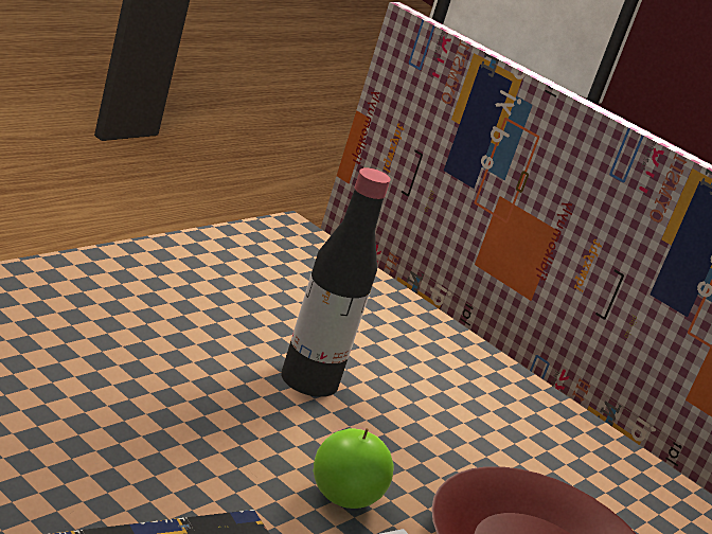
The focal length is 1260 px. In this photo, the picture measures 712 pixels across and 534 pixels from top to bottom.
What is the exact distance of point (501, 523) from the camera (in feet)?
3.74

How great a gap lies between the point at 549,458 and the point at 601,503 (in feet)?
0.33

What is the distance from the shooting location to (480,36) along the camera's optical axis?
9.091ft

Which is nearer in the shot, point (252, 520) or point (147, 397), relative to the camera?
point (252, 520)

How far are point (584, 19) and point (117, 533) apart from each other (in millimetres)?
2013

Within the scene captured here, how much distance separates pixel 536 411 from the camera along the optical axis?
1.35 meters

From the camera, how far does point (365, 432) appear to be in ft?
3.56

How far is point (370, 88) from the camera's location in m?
1.62

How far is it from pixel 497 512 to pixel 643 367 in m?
0.35

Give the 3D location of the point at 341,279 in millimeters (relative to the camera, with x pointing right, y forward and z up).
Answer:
(-13, 1191, -11)

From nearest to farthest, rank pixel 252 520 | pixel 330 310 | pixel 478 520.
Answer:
pixel 252 520 < pixel 478 520 < pixel 330 310

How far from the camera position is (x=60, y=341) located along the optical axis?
47.53 inches

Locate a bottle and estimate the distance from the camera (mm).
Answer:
(337,294), 1198 mm

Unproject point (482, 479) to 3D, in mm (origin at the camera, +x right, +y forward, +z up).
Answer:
(117, 1170, -197)

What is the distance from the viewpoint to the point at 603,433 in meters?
1.35

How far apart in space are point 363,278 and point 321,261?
43 mm

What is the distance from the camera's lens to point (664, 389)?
55.45 inches

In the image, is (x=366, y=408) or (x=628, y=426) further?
(x=628, y=426)
